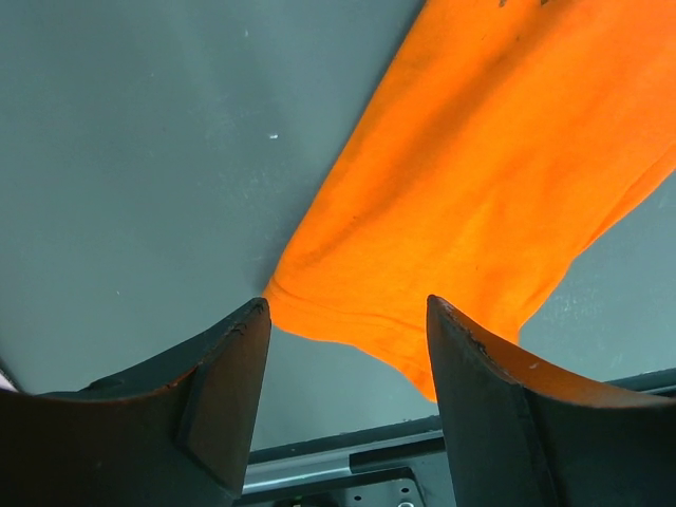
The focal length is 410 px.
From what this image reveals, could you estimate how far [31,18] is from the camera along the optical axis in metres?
0.194

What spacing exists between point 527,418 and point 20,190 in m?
0.280

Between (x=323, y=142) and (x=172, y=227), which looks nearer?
(x=323, y=142)

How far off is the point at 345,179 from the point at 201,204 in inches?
3.36

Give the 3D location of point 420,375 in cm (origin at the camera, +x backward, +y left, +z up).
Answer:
(-26.9, -5.1, -7.9)

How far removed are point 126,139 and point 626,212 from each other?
272mm

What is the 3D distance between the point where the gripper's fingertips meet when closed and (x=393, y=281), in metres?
0.093

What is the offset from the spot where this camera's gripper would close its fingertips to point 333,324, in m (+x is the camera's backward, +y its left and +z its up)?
(-0.099, 0.007, -0.023)

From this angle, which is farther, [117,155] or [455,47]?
[117,155]

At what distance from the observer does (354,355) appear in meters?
0.282

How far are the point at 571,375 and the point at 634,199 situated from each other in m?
0.182

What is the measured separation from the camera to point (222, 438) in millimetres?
97

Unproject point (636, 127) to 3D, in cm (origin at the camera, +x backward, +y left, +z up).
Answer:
(-19.5, -14.0, 6.1)

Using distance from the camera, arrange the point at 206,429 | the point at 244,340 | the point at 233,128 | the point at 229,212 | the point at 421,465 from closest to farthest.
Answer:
the point at 206,429, the point at 244,340, the point at 233,128, the point at 229,212, the point at 421,465

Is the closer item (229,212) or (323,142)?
(323,142)

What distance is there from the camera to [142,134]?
0.217 m

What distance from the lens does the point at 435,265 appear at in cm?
23.5

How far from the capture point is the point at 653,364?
0.279 metres

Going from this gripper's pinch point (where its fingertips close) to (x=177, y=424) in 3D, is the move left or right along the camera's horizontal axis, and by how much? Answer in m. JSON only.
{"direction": "left", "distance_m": 0.031}

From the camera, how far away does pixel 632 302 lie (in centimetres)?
25.6

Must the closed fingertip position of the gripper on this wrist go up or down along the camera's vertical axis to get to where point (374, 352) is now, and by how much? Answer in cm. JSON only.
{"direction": "down", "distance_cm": 4.4}

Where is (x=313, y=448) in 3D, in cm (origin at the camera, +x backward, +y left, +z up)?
(-33.0, 2.4, -15.6)

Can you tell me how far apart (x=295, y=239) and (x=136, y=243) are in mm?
100

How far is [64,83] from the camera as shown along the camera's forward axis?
0.207m

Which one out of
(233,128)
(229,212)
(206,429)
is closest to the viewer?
(206,429)

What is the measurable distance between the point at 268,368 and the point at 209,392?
0.209 meters

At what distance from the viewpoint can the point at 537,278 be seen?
9.36 inches
